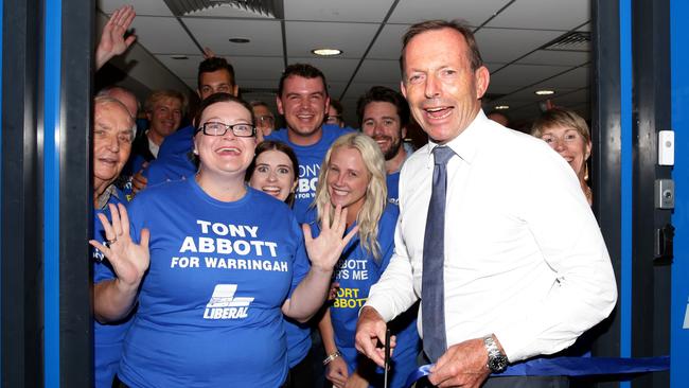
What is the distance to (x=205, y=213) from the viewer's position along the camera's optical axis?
1.80 metres

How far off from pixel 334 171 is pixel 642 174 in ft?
4.65

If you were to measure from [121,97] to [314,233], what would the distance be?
130cm

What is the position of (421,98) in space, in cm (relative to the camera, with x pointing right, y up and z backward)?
(21, 26, -159)

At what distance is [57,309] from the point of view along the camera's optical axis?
1.45m

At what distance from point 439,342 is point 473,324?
0.37ft

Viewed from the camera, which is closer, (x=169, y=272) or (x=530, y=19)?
(x=169, y=272)

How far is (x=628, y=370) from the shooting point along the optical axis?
158 centimetres

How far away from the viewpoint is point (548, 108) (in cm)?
272

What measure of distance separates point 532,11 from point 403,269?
3262 mm

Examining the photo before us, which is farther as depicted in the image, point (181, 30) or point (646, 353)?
point (181, 30)

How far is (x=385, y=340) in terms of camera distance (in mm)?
1498

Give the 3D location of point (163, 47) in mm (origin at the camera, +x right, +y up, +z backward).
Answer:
(-1791, 1454, -5715)

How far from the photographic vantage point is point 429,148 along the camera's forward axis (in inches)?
69.4

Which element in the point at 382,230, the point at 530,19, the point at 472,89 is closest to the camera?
the point at 472,89

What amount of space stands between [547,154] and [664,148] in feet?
1.30

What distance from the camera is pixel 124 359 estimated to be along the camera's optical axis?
176 cm

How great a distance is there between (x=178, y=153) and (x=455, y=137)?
73.7 inches

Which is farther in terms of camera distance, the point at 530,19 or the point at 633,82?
the point at 530,19

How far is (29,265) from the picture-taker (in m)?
1.41

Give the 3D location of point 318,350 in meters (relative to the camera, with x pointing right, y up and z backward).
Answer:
(-0.12, -0.73, -2.68)

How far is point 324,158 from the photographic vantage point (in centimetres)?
290

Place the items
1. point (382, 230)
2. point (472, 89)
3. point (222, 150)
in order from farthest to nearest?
point (382, 230) > point (222, 150) > point (472, 89)
